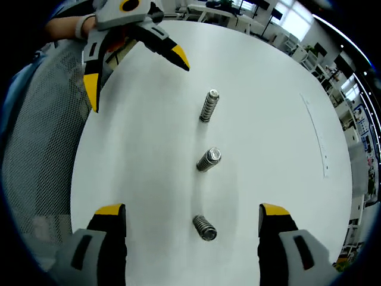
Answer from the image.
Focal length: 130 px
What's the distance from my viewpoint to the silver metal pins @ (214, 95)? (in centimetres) 14.1 centimetres
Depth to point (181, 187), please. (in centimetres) 15.8 centimetres
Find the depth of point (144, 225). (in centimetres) 13.4 centimetres
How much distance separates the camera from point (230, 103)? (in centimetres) 21.6 centimetres
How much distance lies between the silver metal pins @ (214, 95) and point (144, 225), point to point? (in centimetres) 18.8 centimetres
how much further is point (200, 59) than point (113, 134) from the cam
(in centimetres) 8.8 centimetres
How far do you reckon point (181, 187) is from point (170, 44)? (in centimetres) 22.3 centimetres
